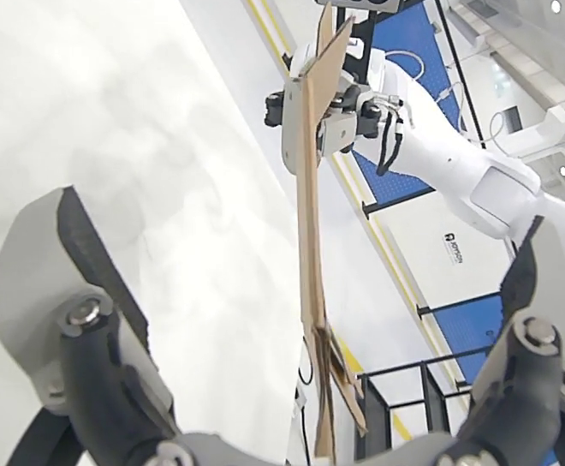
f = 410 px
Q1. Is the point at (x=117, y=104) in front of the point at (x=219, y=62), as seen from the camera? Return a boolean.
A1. true

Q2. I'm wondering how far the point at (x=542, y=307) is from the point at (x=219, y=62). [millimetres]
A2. 2150 mm

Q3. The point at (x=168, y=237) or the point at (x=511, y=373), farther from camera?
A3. the point at (x=168, y=237)

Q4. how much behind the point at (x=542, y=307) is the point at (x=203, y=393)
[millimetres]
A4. 319 mm

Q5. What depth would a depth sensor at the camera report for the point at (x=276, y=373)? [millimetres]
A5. 539 mm

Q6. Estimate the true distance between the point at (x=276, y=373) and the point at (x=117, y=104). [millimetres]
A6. 365 mm

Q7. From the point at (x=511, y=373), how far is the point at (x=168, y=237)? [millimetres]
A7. 381 mm

